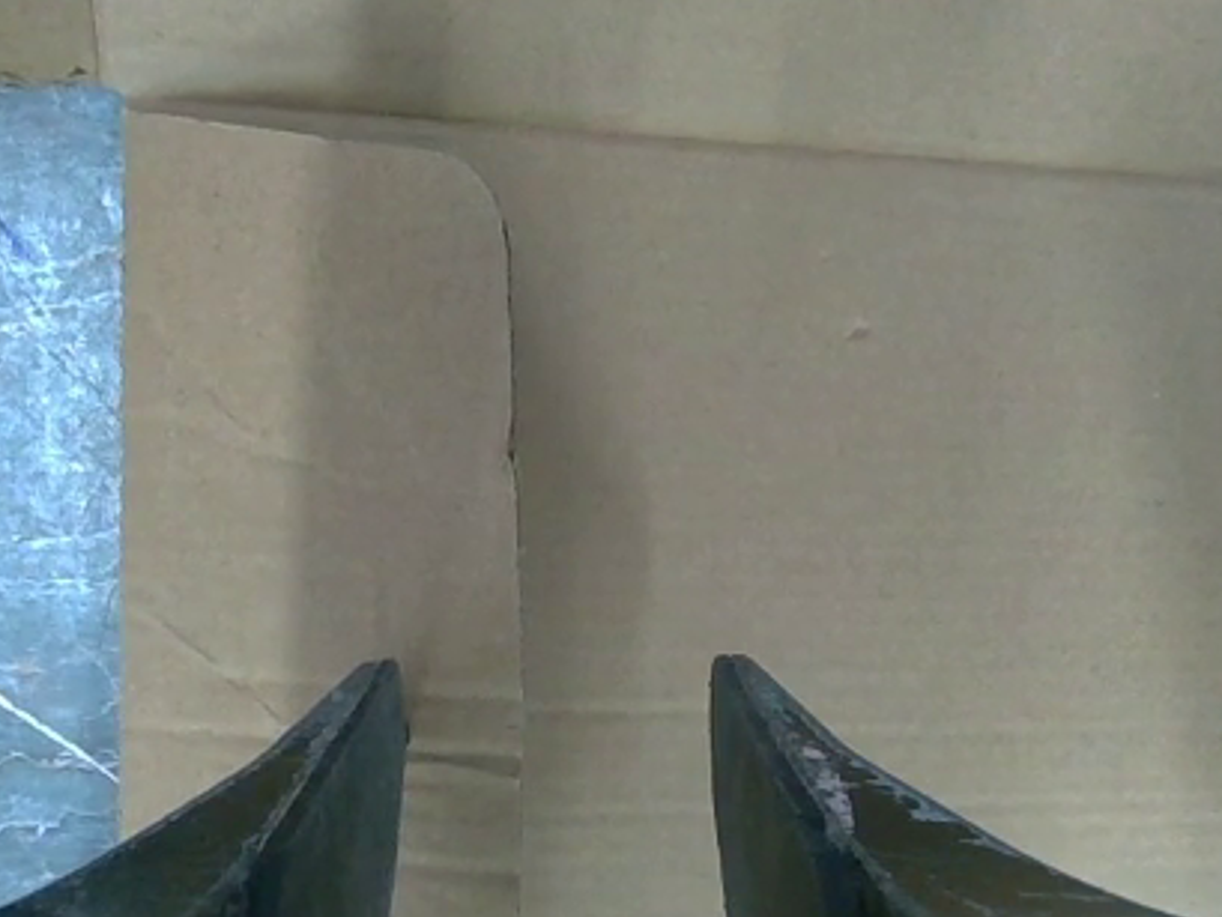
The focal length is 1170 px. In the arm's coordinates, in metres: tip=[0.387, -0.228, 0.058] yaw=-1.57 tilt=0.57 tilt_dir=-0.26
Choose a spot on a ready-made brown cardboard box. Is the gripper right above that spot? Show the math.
Ready-made brown cardboard box: pixel (906, 258)
Spot straight below the gripper: (520, 621)
Offset right in the image ≈ 0.062 m
Offset up in the image ≈ 0.049 m
Image right, in the arm's axes = (cos(yaw), sin(yaw)) = (cos(-1.57), sin(-1.57)) = (0.001, -1.000)
Image up, in the arm's axes = (-sin(yaw), cos(yaw)) = (1.000, 0.001)
Move = offset right × image right + offset up × image up = 0.062 × (0.001, -1.000) + 0.049 × (1.000, 0.001) = (0.049, -0.062) m
New position = tip + move = (0.387, -0.228) + (0.049, -0.062) = (0.436, -0.290) m
Distance to move = √(0.049² + (-0.062)²) = 0.079 m
Lined up (within 0.02 m)? 0.079 ≥ 0.02, so no
